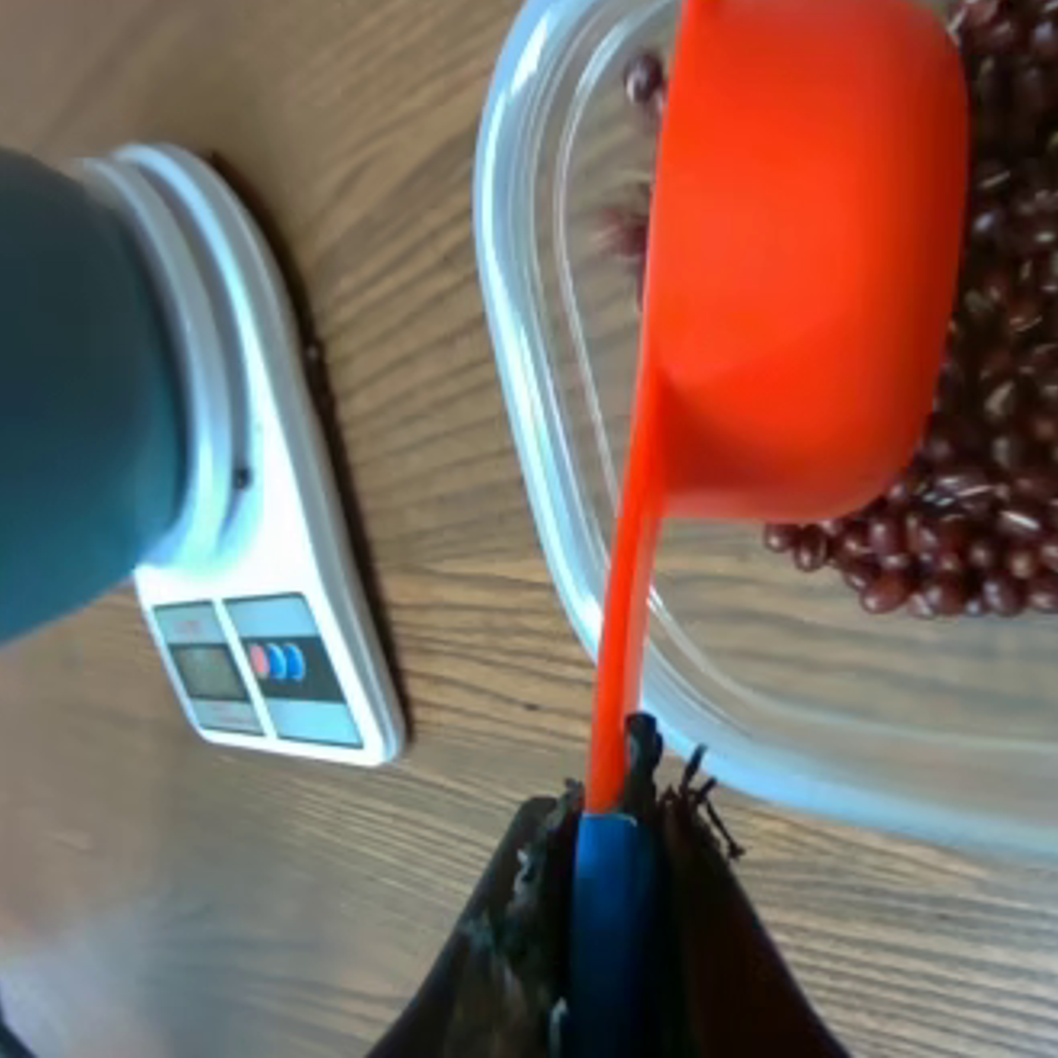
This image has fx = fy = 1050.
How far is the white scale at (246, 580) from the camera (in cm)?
35.8
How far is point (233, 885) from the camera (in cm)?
48.5
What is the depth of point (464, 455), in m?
0.293
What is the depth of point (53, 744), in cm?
65.8
